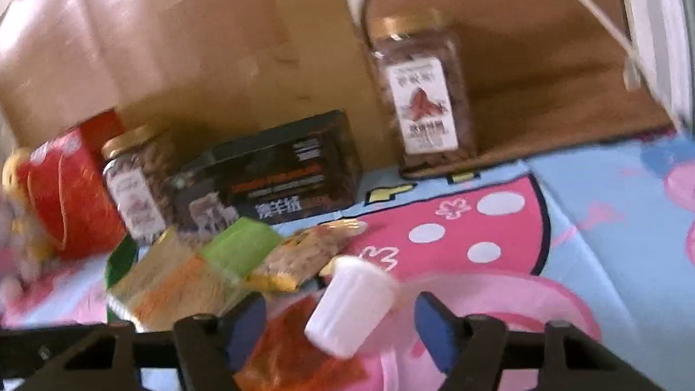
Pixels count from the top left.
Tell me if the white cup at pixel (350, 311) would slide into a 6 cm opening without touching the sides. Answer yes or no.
yes
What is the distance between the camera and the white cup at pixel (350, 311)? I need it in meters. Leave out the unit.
0.190
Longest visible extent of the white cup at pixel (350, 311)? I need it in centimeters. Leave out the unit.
5.3
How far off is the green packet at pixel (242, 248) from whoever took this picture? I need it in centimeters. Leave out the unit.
31.6
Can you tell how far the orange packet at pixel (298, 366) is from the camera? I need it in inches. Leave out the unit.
7.6
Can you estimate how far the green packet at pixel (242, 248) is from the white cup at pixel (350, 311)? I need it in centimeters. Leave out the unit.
15.5
